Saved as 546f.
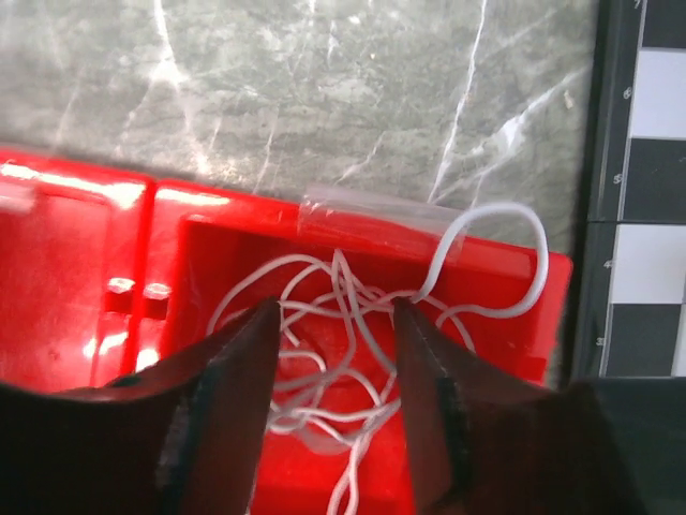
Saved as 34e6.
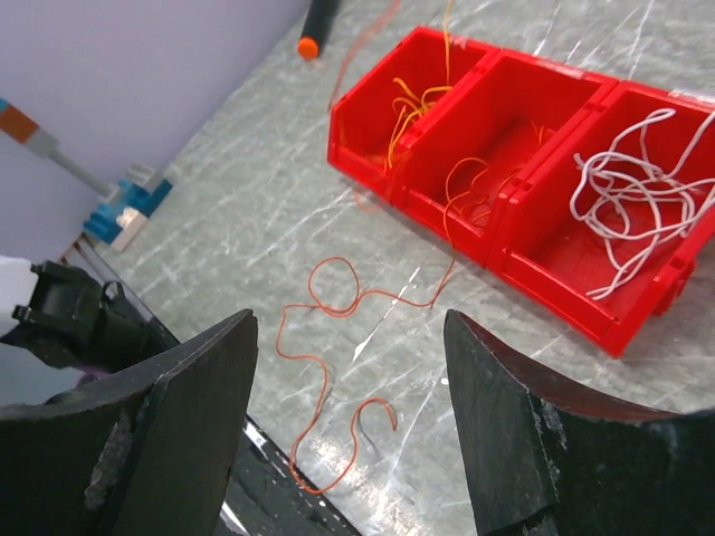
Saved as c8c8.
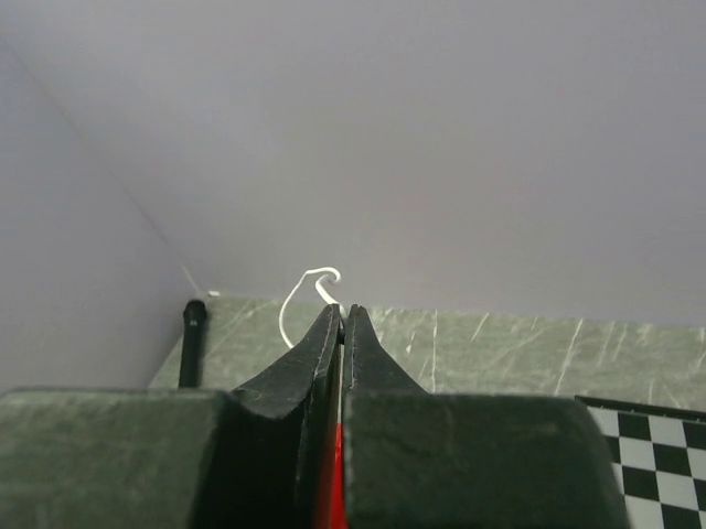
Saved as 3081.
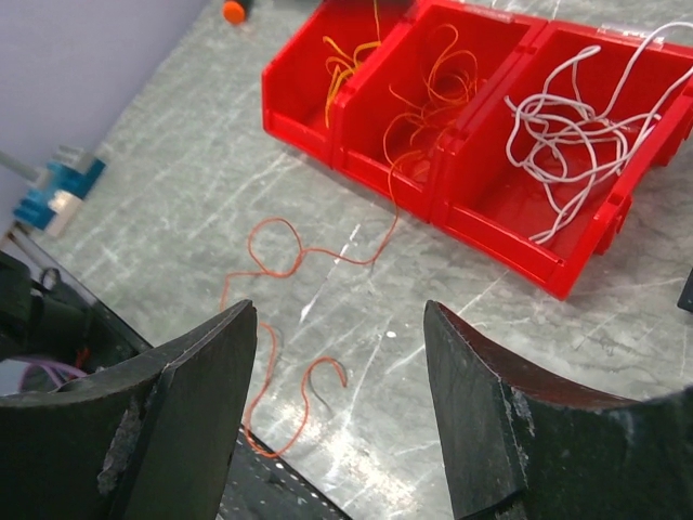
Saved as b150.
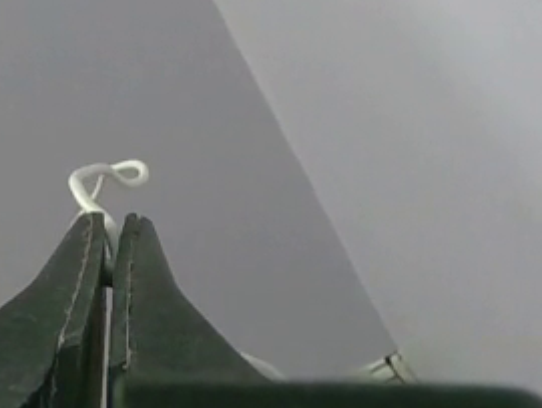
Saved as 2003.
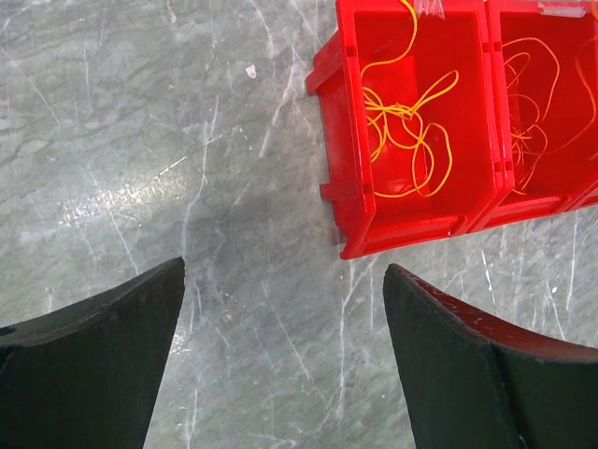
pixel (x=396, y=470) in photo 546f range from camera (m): 0.211
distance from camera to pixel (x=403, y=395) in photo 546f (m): 0.141
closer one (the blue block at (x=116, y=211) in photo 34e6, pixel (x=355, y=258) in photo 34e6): pixel (x=355, y=258) in photo 34e6
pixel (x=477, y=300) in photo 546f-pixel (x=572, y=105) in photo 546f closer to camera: pixel (x=477, y=300) in photo 546f
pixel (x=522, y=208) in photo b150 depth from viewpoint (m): 0.444
